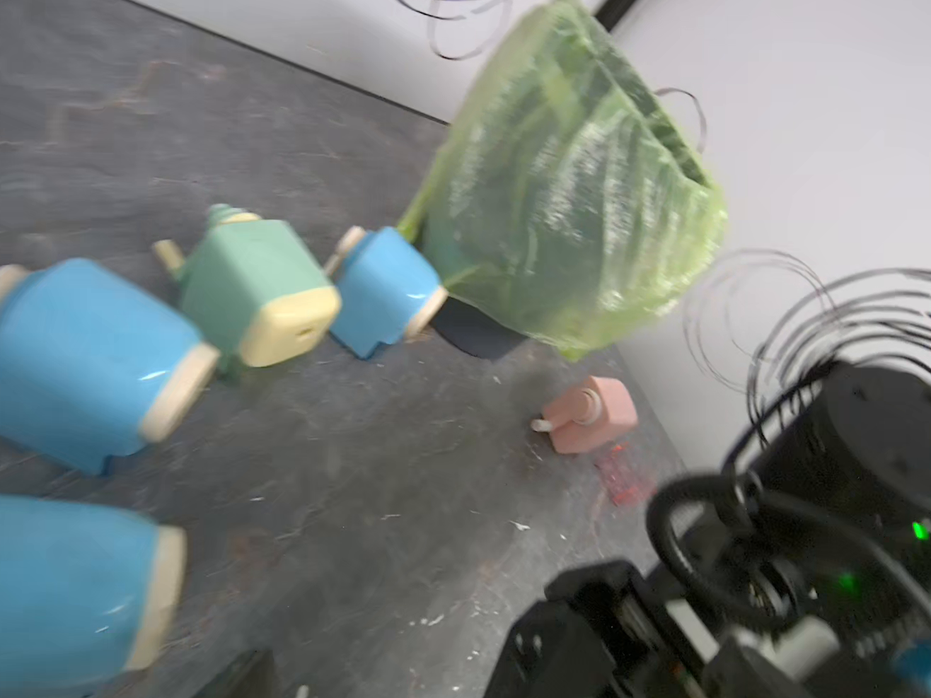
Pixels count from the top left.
Relative to the gripper's fingertips, the green bag at (562,220) is positioned 5 centimeters right, 4 centimeters up and 27 centimeters forward.
The along-axis distance from the fingertips to the green-and-yellow sharpener at (260,302) works out to 19 centimeters.
The off-center distance of the green-and-yellow sharpener at (260,302) from the gripper centerline is 13 centimeters left.
